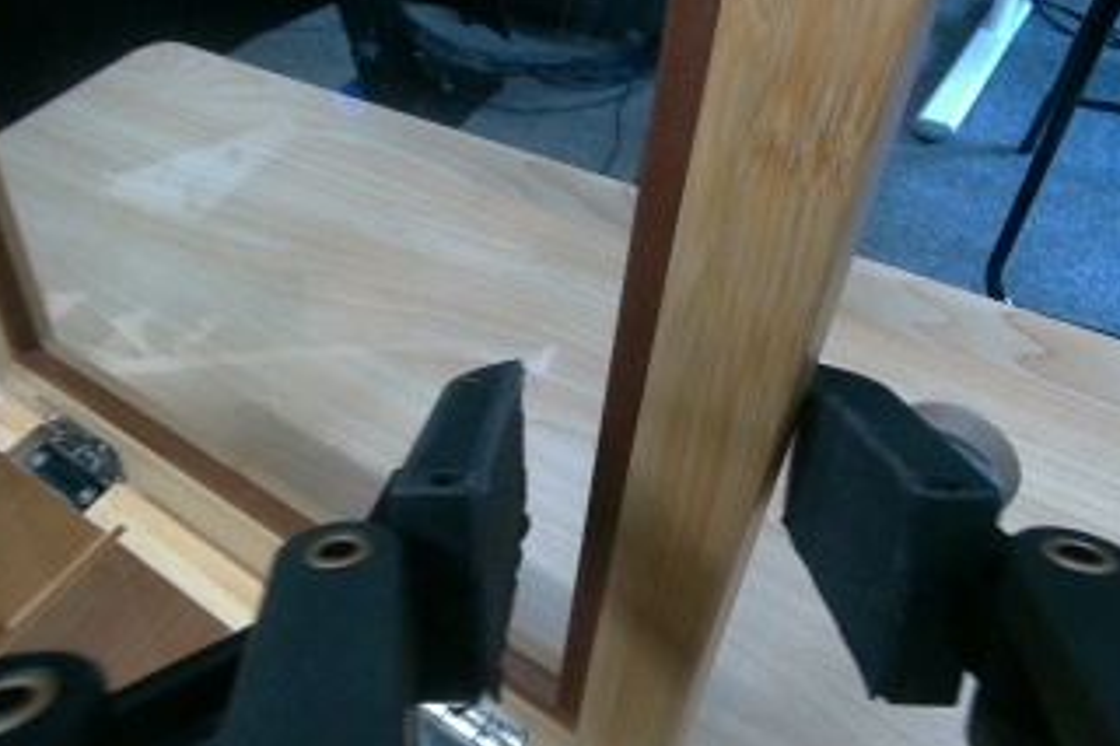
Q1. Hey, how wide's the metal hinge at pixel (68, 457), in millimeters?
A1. 17 mm

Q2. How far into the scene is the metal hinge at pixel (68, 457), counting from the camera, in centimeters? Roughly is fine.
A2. 21 cm

